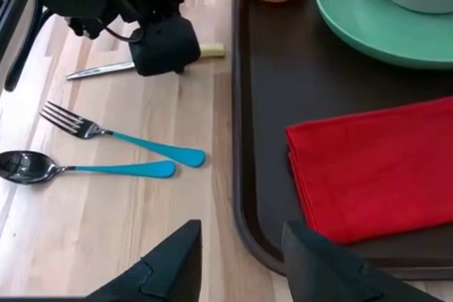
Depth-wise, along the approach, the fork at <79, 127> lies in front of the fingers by 11.0 inches.
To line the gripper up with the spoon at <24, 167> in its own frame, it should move 8.6 inches left and 1.8 inches down.
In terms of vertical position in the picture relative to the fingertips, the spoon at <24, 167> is further up.
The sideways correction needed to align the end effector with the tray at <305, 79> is 3.4 inches right.
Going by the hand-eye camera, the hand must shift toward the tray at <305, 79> up.
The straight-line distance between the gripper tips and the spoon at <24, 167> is 12.6 inches.
